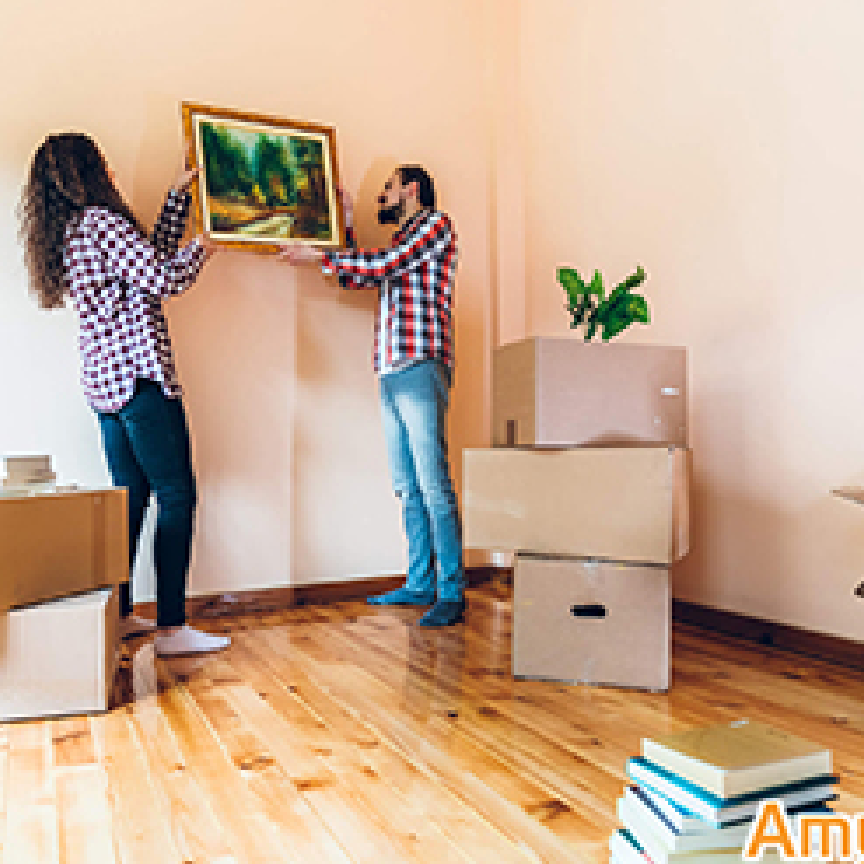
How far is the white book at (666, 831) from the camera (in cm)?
82.8
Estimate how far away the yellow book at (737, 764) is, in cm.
86.6
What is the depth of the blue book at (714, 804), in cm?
84.9
